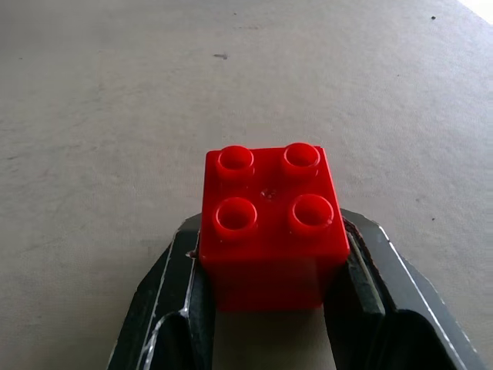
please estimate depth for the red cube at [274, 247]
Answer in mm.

Roughly 63 mm from the viewpoint.

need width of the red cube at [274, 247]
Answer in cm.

About 3 cm.

